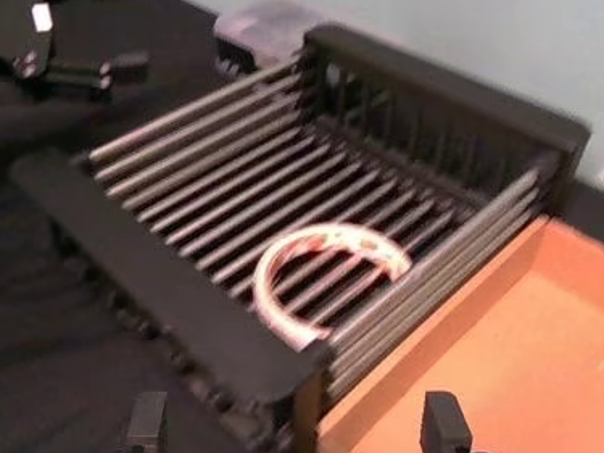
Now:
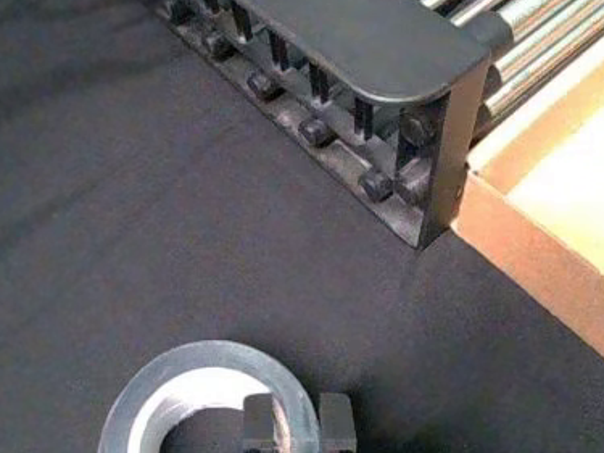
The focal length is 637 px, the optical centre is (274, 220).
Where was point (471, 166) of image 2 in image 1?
[318, 434]
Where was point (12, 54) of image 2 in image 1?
out of view
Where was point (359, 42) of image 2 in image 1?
[241, 363]
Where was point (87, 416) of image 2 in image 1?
out of view
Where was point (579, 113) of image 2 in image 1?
[397, 387]
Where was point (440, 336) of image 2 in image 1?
out of view
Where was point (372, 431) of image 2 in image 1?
out of view
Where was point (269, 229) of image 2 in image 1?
out of view
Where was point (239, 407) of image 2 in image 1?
out of view
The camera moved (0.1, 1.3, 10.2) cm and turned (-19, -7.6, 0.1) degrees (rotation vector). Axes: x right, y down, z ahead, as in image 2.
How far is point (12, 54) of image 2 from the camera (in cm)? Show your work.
Same point in image 1: out of view, so can't triangulate
Estimated depth ~ 29.7 cm
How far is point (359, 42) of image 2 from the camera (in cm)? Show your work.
Same point in image 1: (241, 363)
Lens distortion: small
Without the rotation = (241, 363) rotated by (19, 7.6, -0.1) degrees = (326, 149)
Shift in y = 149 - 42 = 107 px
Pixels from centre = 149 - 220 = -71 px
Depth = (focal length * move down - pixels from centre * move ahead) / shift = (637 * 1.3 - (-71) * 10.2) / 107 = (828.1 - (-724.2)) / 107 = 1552.3 / 107 = 14.5 cm
